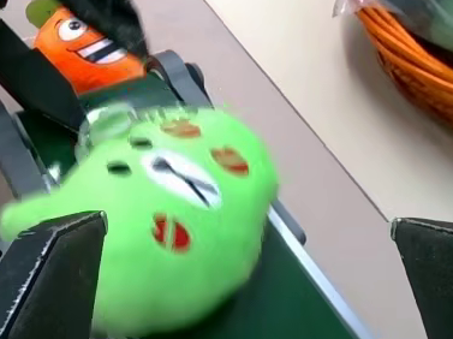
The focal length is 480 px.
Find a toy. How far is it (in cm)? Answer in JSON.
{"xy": [182, 184], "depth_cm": 18.3}
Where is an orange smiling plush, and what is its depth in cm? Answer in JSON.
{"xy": [88, 59], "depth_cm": 30.1}
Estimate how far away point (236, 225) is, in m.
0.188
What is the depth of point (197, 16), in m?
0.407
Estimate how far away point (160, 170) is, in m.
0.185
